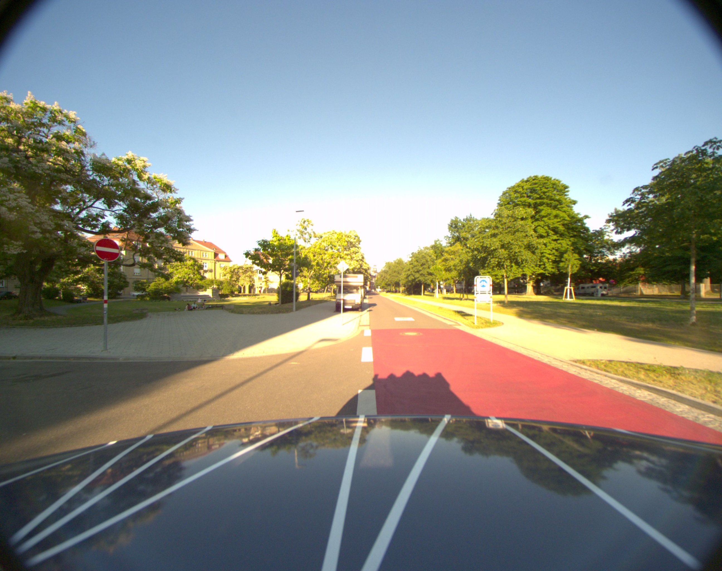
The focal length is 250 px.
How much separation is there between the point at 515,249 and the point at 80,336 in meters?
22.1

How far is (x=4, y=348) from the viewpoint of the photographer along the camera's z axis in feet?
23.9

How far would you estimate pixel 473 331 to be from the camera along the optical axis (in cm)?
1054

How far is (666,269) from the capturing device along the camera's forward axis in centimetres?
2499

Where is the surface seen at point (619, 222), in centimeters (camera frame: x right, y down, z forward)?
(949, -244, 938)

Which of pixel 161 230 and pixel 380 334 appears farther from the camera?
pixel 161 230

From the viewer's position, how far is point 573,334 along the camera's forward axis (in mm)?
8946

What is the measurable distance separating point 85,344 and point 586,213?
51089 mm

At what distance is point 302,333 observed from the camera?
9853 millimetres

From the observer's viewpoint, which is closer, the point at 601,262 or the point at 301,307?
the point at 301,307

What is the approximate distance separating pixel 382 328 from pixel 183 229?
1197 centimetres

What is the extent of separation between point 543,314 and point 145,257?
944 inches

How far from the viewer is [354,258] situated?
182 feet

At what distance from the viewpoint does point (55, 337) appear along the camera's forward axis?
8.70 meters

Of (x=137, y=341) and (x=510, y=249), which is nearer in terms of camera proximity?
(x=137, y=341)

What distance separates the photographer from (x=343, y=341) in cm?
883

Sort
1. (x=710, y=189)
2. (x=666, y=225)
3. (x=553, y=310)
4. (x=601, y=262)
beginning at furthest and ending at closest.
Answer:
(x=601, y=262) > (x=553, y=310) > (x=666, y=225) > (x=710, y=189)

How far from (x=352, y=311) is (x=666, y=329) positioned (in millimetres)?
15853

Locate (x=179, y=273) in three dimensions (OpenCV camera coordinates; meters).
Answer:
(-53.89, -4.25, 74.76)

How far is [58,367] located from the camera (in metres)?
5.86

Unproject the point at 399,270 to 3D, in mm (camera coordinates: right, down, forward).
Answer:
(11025, -5418, 76357)

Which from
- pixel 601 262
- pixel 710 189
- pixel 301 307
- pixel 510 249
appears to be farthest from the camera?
pixel 601 262

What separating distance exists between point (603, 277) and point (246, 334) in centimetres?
7808
